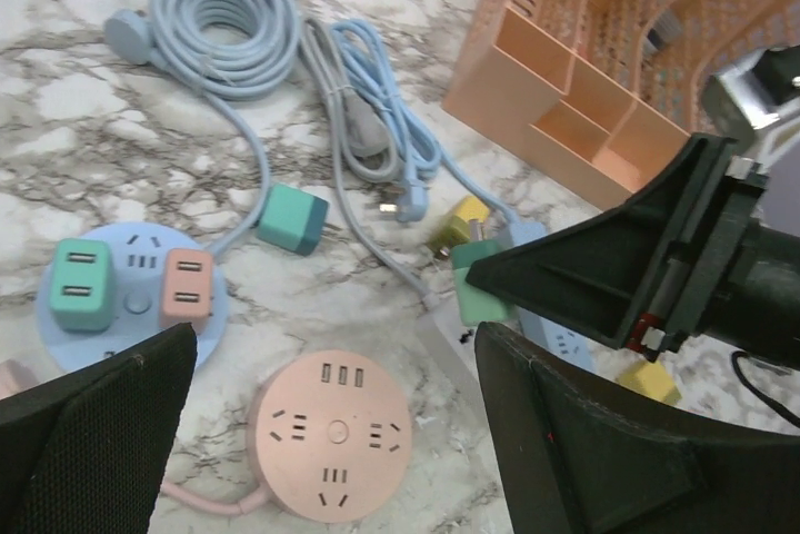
### Would a gripper nudging the blue power strip at [140, 241] straight to the image's closest side edge push it left or right?
left

### In the unaltered camera image, is the teal charger cube at [290, 227] to the left or right of the gripper?
left

### Viewing this image upside down (turned, not mirrored), which side of the teal charger cube at [290, 227] is the blue power strip at [140, 241] on, left or right?
right

